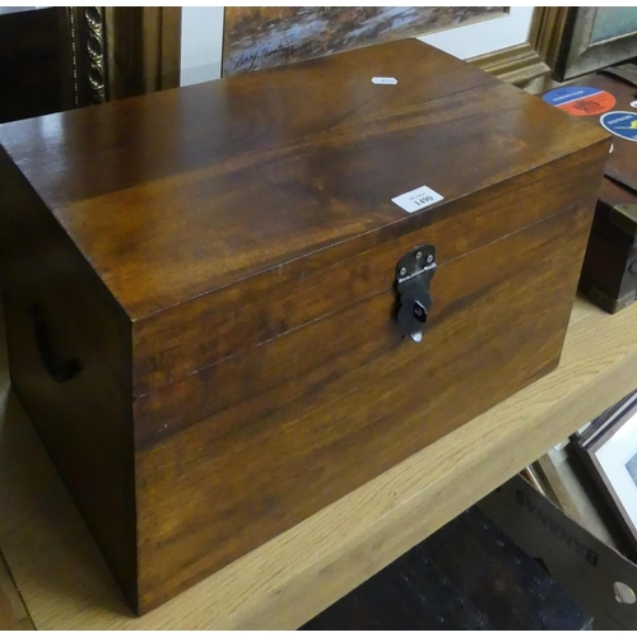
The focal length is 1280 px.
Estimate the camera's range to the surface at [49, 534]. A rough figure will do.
About 122 centimeters.
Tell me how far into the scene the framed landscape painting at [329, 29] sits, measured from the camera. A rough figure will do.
147 centimeters.
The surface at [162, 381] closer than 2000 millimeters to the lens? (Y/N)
Y
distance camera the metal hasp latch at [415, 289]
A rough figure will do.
117 centimeters.
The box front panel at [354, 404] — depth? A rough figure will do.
Looks like 121 centimeters.
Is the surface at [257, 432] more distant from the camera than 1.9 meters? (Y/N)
N
